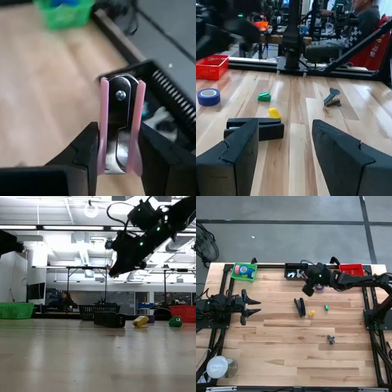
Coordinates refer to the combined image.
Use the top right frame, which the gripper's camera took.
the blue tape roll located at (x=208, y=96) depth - 0.475 m
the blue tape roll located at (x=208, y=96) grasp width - 0.060 m
